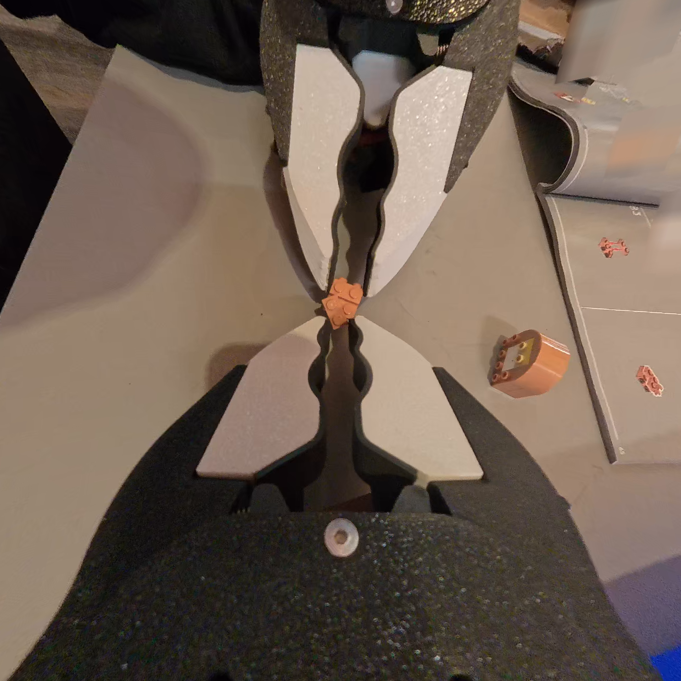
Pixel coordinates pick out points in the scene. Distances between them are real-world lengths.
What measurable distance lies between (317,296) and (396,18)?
0.374 ft

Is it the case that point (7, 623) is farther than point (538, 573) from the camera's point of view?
Yes

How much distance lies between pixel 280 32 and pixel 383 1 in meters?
0.038

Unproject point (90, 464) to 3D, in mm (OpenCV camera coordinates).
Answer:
(-109, 54, 125)

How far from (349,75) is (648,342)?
0.235 meters

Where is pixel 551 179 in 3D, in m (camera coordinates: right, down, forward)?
(0.165, -0.126, 0.223)

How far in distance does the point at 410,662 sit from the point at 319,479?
0.339 feet

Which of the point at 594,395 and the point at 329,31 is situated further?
the point at 594,395

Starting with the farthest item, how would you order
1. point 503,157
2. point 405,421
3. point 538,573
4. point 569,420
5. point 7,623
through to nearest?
point 503,157 > point 569,420 > point 7,623 > point 405,421 > point 538,573

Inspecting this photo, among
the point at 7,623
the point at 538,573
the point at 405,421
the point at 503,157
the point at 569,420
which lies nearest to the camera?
the point at 538,573

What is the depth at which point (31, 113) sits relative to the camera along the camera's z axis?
0.574ft

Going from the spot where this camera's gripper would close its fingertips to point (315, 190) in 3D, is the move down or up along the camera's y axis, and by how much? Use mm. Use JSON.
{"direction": "up", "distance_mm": 54}

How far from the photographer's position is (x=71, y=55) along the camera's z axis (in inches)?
47.74

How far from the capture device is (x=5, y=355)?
0.436 feet

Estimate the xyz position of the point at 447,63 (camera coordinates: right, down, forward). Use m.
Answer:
(0.039, -0.103, 0.106)

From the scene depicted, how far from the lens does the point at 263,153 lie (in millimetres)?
192

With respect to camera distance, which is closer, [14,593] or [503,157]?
[14,593]

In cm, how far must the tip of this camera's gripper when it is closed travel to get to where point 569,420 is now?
14.4

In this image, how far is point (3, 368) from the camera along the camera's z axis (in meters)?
0.131

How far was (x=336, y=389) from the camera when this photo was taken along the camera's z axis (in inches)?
5.93

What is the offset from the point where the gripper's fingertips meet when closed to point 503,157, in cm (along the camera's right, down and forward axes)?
(12.9, -13.5, 8.1)

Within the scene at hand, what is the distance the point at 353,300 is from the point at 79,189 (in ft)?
0.565

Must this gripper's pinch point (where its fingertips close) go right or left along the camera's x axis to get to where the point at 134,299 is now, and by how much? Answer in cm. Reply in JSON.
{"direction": "left", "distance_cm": 10.8}

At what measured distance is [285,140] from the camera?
116 mm

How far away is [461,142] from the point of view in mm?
113

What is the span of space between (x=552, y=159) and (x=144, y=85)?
0.309 meters

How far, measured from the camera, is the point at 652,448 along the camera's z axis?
16.2 centimetres
